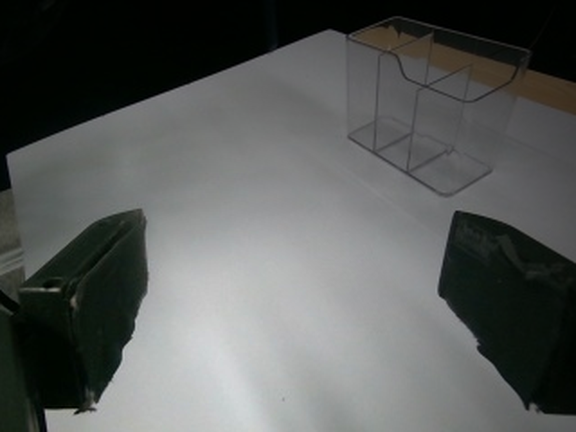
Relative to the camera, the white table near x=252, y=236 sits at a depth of 31.7 cm.
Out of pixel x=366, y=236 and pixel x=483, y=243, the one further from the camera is pixel x=366, y=236.
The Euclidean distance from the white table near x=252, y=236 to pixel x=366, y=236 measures 8.9 cm.
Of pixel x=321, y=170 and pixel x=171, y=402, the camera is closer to pixel x=171, y=402.
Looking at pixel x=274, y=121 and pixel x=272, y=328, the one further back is pixel x=274, y=121.
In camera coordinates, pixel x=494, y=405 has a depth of 21.2 cm.
